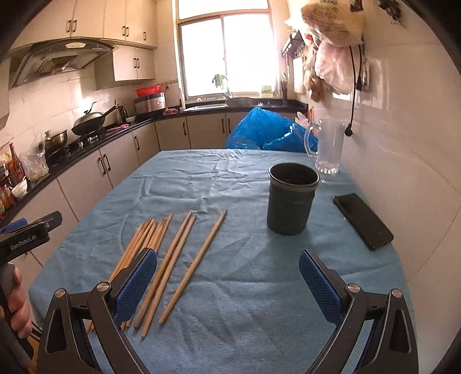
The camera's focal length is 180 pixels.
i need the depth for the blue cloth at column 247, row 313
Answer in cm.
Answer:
It's about 18.2 centimetres away.
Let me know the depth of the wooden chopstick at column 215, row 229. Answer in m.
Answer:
About 0.305 metres from the camera.
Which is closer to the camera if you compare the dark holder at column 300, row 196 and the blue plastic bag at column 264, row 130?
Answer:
The dark holder, by the look of it.
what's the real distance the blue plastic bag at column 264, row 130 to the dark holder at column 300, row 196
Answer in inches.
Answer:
27.0 inches or so.
